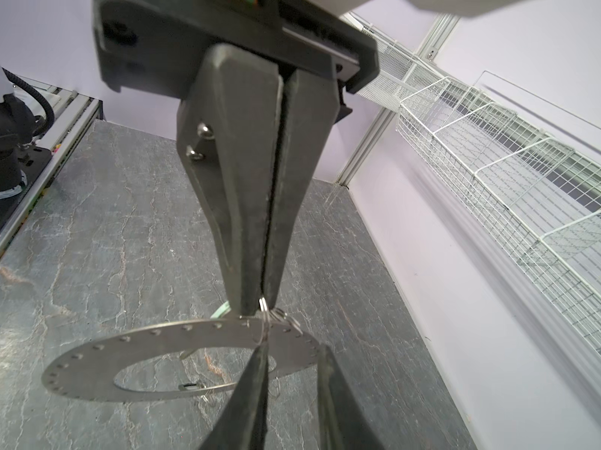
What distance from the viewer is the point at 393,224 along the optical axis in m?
0.70

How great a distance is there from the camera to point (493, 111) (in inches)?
19.98

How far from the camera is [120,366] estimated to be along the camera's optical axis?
11.0 cm

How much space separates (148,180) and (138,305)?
0.836 ft

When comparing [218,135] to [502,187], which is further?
[502,187]

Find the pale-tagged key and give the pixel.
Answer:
[220, 310]

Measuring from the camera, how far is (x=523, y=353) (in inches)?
17.25

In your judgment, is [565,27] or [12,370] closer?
[12,370]

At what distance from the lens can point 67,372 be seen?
0.10 m

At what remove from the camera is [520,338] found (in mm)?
444

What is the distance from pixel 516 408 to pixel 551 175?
358 mm

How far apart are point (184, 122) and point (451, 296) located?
1.990 feet

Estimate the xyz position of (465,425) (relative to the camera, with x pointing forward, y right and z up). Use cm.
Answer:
(46.7, 29.1, -33.0)

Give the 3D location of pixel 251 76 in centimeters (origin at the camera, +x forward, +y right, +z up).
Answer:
(7.1, -1.4, 4.0)

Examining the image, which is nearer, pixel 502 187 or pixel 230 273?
pixel 230 273

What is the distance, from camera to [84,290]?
1.067ft

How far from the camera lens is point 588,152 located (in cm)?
39.1

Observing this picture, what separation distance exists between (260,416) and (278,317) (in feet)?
0.10
